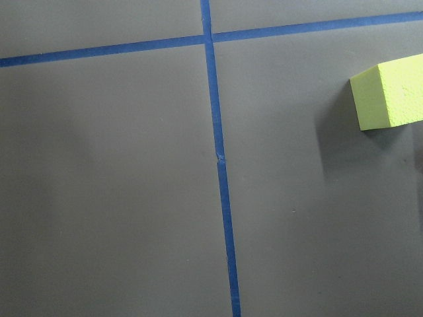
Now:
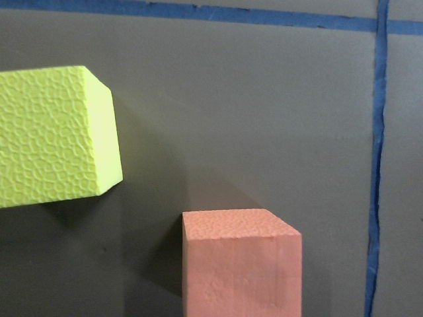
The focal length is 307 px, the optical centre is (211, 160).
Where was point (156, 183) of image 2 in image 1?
out of view
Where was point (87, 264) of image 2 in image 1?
[395, 170]
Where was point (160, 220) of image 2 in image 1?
out of view
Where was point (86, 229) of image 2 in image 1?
[393, 149]
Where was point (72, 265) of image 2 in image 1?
[387, 171]
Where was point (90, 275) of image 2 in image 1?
[397, 176]
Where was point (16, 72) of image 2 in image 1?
[410, 57]
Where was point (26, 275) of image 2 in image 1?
[362, 178]
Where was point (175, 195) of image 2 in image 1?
out of view
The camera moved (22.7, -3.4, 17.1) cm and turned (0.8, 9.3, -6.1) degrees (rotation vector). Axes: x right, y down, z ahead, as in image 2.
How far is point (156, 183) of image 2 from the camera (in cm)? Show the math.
Match in image 1: out of view, so can't triangulate
Estimated depth ≈ 20.5 cm
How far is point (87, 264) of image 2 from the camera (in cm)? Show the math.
Match in image 1: (395, 170)
Lens distortion: small
Corrected for the turn = (395, 170) rotated by (-0.8, -9.3, 6.1) degrees = (331, 189)
Parallax in x = 331 - 87 = 244 px
Pixels from centre = 331 - 211 = 120 px
Depth = (focal length · move right - pixels from centre · move ahead) / parallax = (307 · 22.7 - 120 · 17.1) / 244 = (6968.9 - 2052) / 244 = 4916.9 / 244 = 20.2 cm
